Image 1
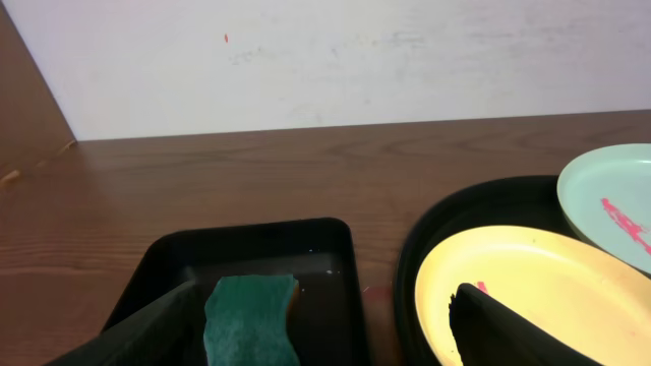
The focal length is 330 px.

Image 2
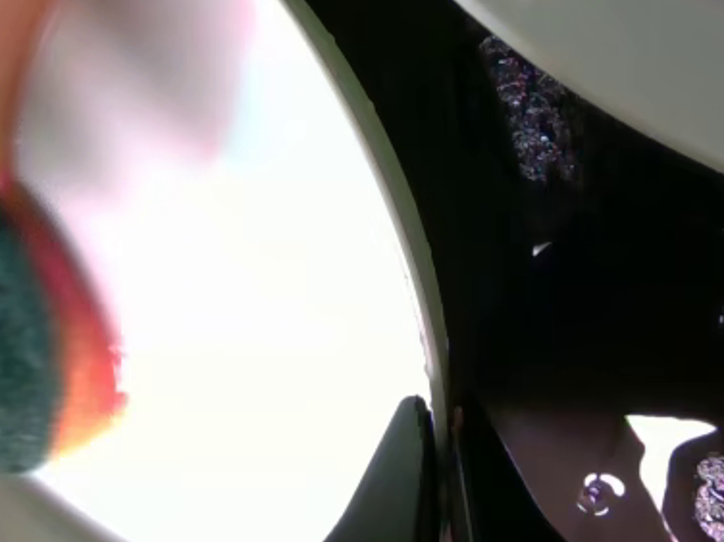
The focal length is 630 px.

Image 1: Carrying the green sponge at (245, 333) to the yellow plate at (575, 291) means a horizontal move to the right in the frame.
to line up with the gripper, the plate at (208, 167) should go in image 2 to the right.
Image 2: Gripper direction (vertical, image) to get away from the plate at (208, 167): down.
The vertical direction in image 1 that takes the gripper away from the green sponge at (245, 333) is up.
